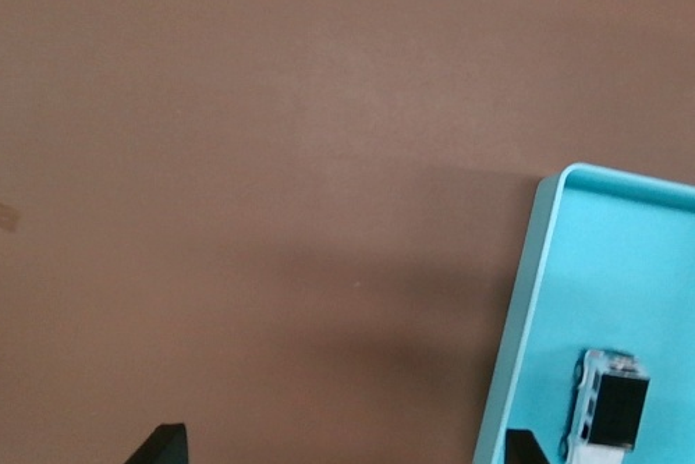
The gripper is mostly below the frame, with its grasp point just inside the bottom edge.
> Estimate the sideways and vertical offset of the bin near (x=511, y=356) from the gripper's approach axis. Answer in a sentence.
The sideways and vertical offset from the gripper's axis to the bin near (x=511, y=356) is 11.7 cm right and 6.3 cm down.
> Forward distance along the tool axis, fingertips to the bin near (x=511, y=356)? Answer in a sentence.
Ignoring sideways offset, the bin near (x=511, y=356) is ahead of the fingertips along the gripper's pointing direction by 27.4 cm.
